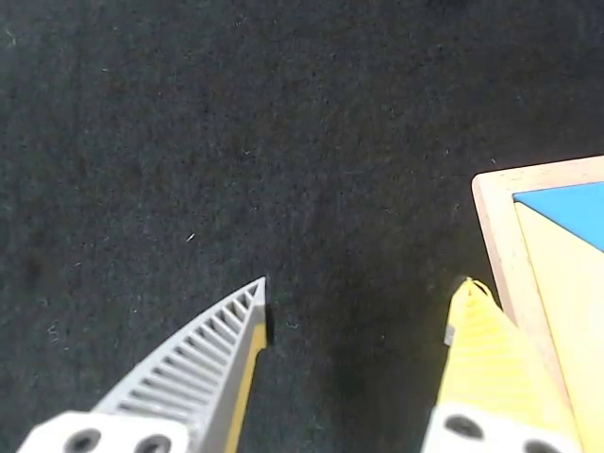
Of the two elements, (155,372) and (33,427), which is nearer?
(155,372)

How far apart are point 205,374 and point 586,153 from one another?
156 mm

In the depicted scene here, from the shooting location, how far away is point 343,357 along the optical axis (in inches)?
6.02

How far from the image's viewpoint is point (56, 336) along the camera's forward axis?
6.59 inches

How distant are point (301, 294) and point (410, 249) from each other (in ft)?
0.143

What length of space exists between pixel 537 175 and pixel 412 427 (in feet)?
0.327

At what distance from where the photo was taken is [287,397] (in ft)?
0.498

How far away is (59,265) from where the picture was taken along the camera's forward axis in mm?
174

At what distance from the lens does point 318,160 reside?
0.564ft

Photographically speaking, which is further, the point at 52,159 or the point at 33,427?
the point at 52,159

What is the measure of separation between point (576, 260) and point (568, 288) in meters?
0.010

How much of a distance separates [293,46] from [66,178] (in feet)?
0.368

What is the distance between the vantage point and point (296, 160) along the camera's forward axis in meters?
0.173

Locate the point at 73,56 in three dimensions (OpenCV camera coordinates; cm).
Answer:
(-10.2, -7.7, 20.0)

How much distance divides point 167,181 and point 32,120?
73mm

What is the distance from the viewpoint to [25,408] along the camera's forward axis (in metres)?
0.162

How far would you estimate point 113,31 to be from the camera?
20.0cm

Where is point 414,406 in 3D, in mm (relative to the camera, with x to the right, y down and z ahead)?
(41, 63, 146)

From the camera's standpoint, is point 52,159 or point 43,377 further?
point 52,159

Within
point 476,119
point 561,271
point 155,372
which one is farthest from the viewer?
point 476,119

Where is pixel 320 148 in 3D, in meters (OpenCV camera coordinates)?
(0.011, -0.029, 0.173)

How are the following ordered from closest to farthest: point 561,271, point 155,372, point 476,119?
point 155,372 < point 561,271 < point 476,119

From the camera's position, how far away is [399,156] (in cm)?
16.9
